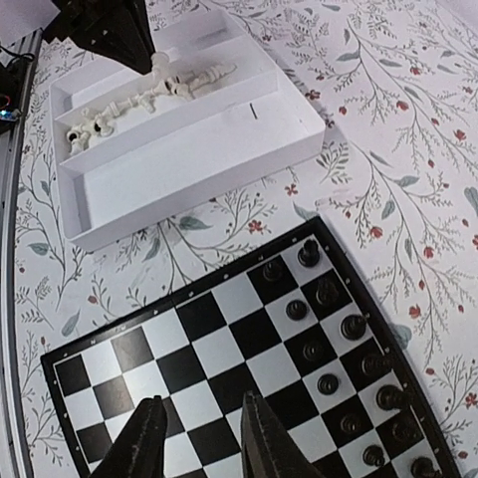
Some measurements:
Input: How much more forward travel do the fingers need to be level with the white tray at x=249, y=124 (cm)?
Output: ~30.0 cm.
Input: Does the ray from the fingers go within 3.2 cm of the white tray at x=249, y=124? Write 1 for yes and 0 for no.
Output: 0
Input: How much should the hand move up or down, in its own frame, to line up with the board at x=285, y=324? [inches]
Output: Down: 3.0 in.
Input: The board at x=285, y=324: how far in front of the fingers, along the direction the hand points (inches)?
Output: ~5.2 in.
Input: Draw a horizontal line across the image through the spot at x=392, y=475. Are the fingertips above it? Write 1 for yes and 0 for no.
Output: 1.
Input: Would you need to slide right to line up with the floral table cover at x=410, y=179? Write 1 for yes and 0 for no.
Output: 1
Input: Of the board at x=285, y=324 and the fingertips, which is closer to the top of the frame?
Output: The board at x=285, y=324.
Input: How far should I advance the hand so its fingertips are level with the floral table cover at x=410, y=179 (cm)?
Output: ~21.4 cm.
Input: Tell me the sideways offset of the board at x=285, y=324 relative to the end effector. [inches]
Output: Right: 2.6 in.
